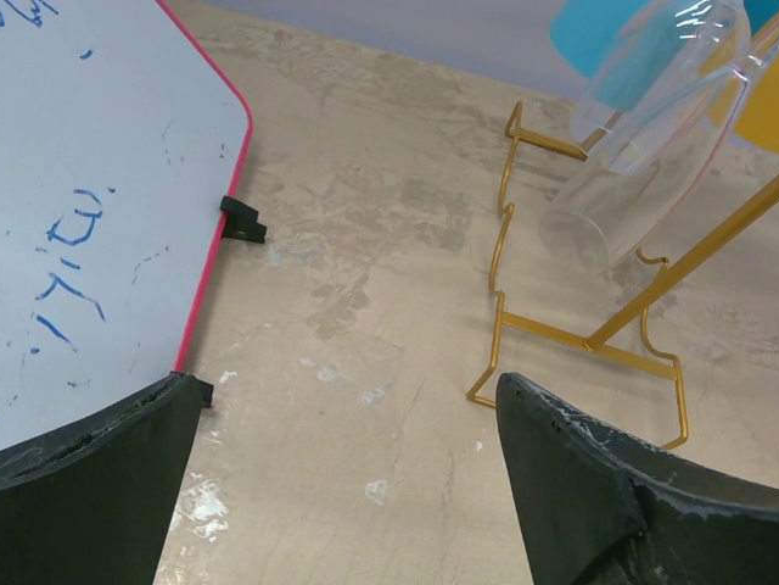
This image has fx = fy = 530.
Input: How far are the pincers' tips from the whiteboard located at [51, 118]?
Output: 26.7 cm
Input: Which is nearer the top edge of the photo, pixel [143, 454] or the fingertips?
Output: the fingertips
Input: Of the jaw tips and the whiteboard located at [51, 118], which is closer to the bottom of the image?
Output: the jaw tips
